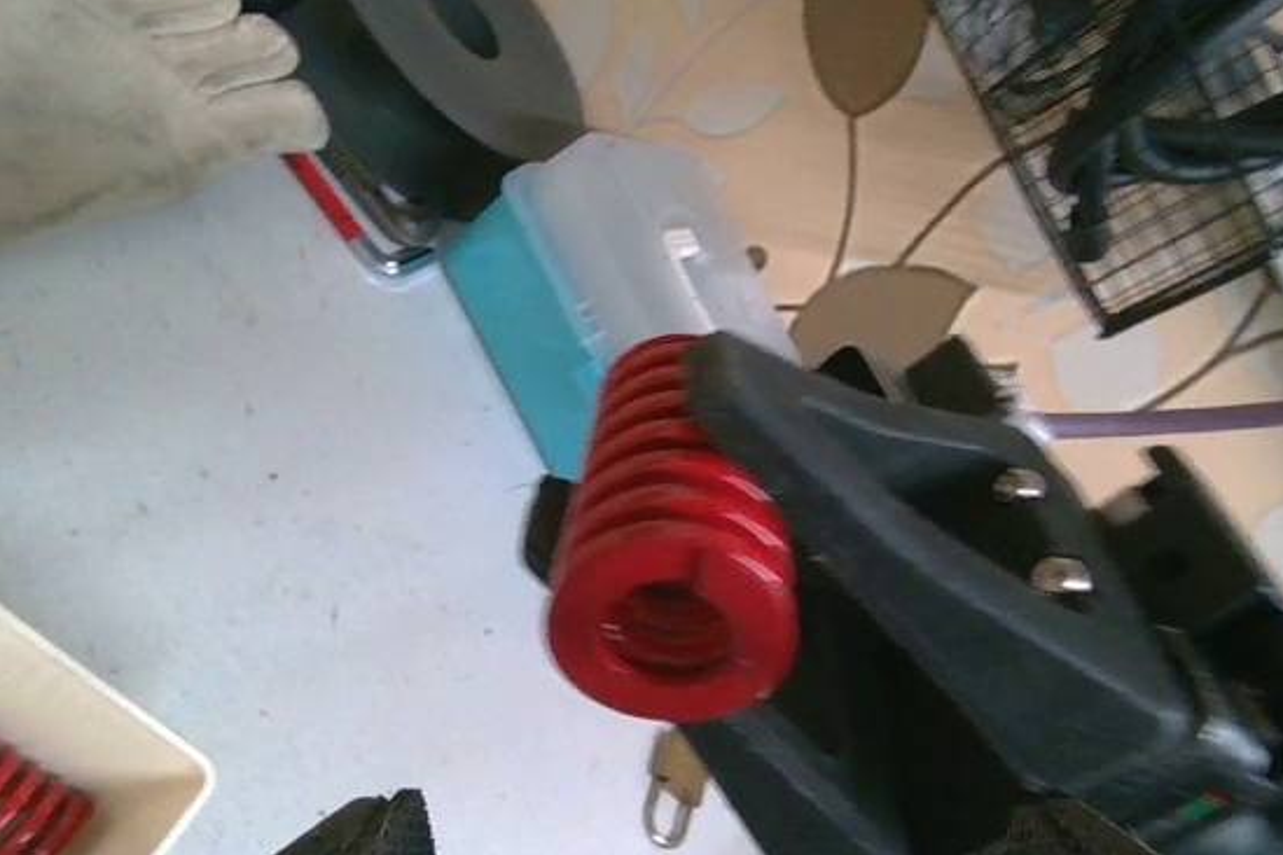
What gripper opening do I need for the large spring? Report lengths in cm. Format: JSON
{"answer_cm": 2.9}
